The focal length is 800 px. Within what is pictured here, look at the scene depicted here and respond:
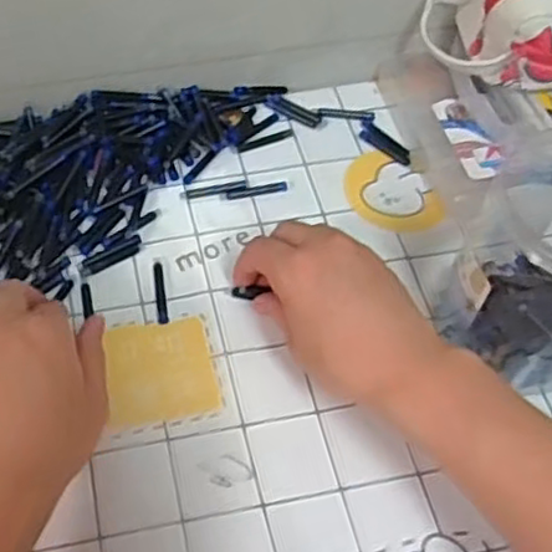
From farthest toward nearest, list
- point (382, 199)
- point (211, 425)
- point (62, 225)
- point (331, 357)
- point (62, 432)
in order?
point (382, 199) > point (62, 225) > point (211, 425) > point (331, 357) > point (62, 432)

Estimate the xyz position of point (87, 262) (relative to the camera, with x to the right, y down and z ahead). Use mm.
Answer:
(-135, -10, 568)

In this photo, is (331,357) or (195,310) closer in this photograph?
(331,357)

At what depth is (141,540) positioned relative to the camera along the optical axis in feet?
1.574

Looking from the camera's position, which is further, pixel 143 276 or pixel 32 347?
pixel 143 276

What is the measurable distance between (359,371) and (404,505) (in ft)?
0.342

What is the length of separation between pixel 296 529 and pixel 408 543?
2.54 inches

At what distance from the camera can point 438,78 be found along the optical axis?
67.3cm

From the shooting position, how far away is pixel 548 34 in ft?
1.894

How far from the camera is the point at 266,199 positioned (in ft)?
2.032

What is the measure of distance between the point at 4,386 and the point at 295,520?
7.53 inches

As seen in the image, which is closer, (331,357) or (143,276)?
(331,357)

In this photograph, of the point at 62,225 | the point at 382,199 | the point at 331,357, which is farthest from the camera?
the point at 382,199

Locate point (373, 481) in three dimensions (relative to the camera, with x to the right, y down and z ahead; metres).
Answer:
(0.056, 0.122, 0.516)

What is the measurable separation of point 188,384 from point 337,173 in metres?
0.211

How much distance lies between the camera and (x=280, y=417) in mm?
530

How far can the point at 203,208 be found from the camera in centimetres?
60.9

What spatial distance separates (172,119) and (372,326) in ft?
0.864

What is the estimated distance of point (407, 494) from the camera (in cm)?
51.6

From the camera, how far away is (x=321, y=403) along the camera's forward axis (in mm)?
536

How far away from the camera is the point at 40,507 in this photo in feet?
1.288

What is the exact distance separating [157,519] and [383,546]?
13.1 cm

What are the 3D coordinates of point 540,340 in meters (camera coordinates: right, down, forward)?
(0.168, 0.039, 0.552)
